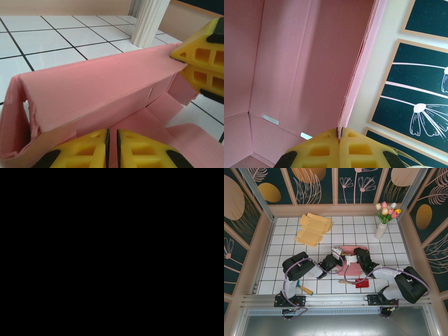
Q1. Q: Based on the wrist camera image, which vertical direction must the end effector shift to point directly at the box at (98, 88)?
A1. up

